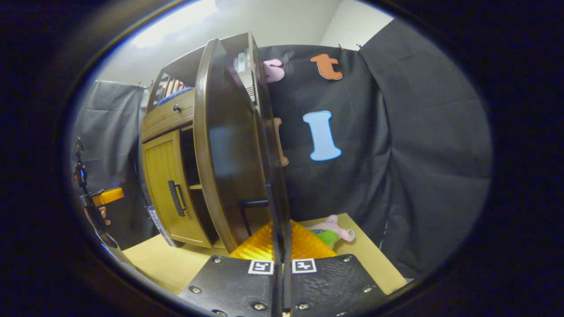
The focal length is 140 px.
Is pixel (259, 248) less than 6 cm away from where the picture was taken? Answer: No
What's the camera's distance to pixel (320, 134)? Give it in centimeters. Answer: 65.7
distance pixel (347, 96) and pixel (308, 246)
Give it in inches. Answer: 30.3
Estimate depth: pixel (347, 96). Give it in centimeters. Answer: 61.0
